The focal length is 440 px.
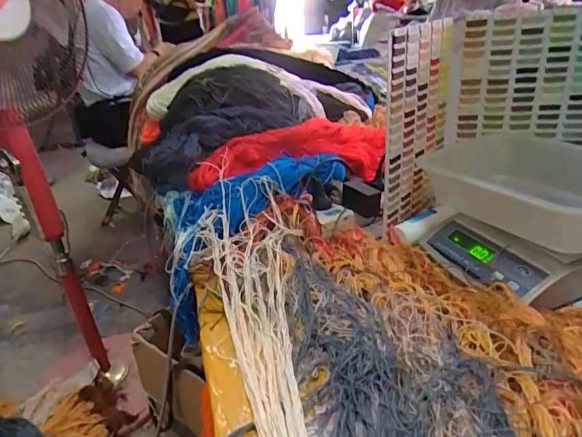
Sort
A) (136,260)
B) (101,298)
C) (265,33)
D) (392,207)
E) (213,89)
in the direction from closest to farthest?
(392,207) → (213,89) → (265,33) → (101,298) → (136,260)

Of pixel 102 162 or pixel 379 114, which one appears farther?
pixel 102 162

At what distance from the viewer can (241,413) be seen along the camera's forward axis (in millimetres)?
445

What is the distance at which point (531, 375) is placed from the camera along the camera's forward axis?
1.338 feet

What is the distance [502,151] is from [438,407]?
49.2 centimetres

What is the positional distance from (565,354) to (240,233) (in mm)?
419

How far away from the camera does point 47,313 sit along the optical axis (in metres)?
1.54

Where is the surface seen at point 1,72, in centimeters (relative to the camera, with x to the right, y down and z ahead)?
(-51.7, -26.0, 79.4)

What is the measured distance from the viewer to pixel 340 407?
0.43 meters

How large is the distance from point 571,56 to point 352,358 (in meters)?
0.54

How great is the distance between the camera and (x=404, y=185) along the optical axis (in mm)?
711

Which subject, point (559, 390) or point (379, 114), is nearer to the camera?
point (559, 390)

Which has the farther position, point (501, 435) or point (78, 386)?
point (78, 386)

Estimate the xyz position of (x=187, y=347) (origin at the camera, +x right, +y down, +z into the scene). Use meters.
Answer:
(-0.203, 0.253, 0.870)

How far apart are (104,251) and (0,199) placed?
0.77m

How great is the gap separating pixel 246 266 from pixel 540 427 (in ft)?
1.22

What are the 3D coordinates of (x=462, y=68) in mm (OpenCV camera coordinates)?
(275, -240, 713)

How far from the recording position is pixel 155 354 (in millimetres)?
824

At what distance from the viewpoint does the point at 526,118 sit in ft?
2.35

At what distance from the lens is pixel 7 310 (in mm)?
1628

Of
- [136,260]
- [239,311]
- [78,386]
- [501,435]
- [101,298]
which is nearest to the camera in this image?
[501,435]

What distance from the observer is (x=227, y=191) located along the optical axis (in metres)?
0.72

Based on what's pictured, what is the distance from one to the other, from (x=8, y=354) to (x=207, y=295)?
1.17m
